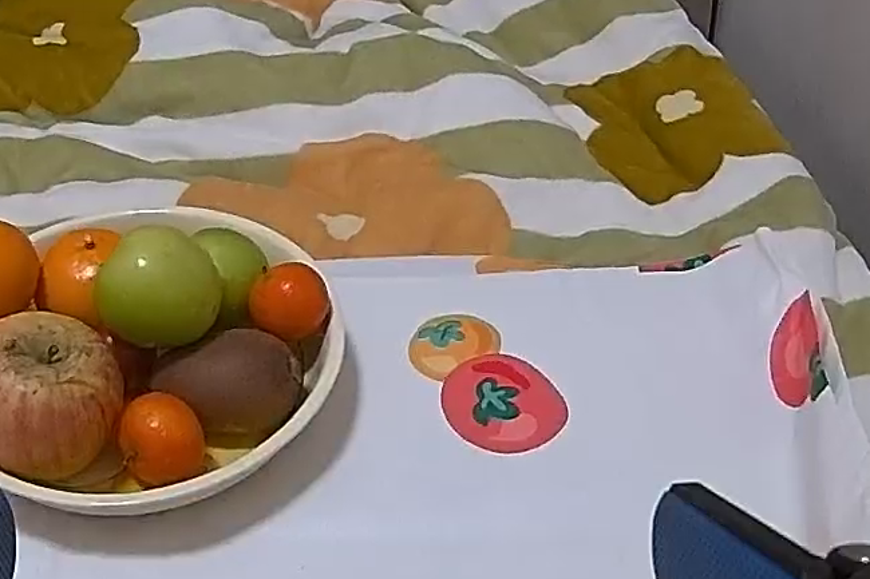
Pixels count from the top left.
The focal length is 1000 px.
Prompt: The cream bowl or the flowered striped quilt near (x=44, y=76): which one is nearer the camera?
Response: The cream bowl

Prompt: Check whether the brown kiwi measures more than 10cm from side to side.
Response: No

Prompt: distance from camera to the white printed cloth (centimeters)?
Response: 40.4cm

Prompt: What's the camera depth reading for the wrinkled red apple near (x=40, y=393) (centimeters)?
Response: 38.6cm

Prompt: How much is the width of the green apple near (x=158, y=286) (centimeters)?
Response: 5.5cm

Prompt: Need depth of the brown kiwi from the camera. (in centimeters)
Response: 43.0cm

